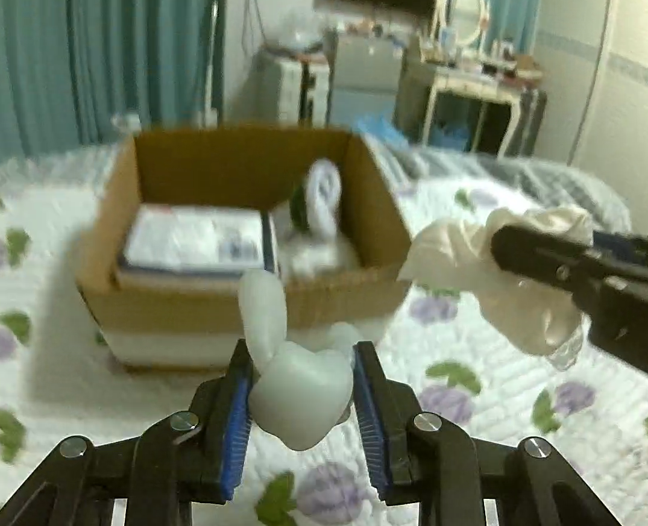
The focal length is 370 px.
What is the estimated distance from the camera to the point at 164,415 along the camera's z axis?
0.228 meters

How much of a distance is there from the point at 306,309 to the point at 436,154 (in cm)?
50.4

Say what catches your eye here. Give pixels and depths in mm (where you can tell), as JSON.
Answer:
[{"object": "cardboard box", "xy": [201, 308], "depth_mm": 193}, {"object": "pale white rubber rabbit toy", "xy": [296, 395], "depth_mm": 95}, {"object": "flat packet", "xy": [198, 238], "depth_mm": 255}, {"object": "wardrobe", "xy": [625, 52]}]

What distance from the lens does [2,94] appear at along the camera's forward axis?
2.786 ft

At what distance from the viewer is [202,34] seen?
5.620 feet

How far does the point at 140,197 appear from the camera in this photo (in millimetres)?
316

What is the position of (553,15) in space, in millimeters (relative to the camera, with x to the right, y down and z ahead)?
(1688, -1760, 1854)

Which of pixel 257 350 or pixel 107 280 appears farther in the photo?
pixel 107 280

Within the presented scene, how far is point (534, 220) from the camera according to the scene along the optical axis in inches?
5.38

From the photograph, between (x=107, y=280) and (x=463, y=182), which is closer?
(x=107, y=280)

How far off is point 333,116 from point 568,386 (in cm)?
177.4

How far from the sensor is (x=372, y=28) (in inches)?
68.55

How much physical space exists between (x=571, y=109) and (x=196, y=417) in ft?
9.056

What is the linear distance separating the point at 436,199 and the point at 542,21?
106.39 inches

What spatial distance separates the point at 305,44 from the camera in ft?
5.233

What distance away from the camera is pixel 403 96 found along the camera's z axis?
82.55 inches

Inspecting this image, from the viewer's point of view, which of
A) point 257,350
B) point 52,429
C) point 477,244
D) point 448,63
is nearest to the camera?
point 257,350

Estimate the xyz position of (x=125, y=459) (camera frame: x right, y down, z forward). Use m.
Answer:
(-0.042, 0.043, 0.064)
